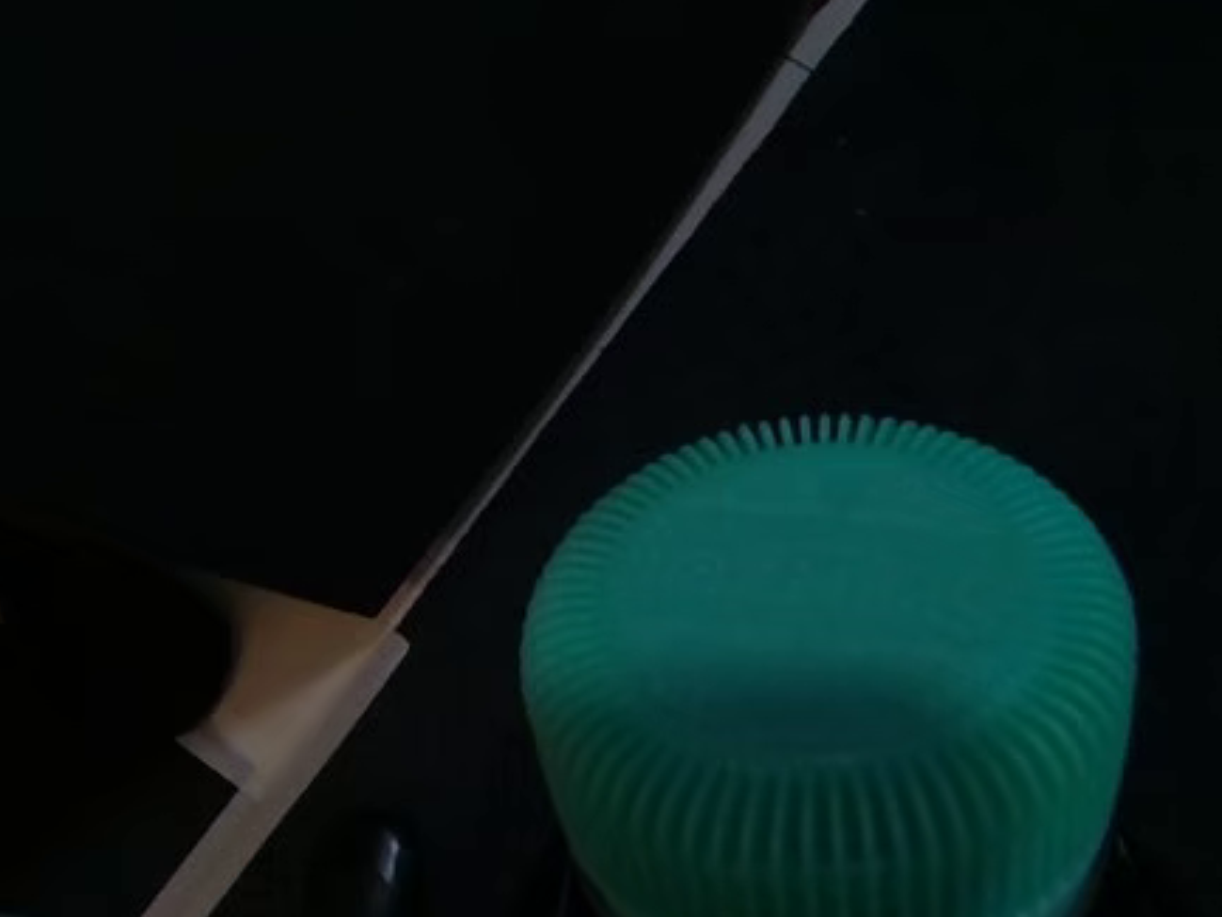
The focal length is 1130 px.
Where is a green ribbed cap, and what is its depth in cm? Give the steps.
Location: (833, 647)
Opposite edges: (531, 718), (1127, 718)
Span in pixels = 1127 - 531 = 596 px
Physical span: about 3.5 cm
Distance from the camera = focal length * physical span / span in pixels = 1130 * 3.5 / 596 = 6.6 cm
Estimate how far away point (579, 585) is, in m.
0.072
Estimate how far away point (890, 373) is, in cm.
61.5
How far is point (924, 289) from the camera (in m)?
0.621
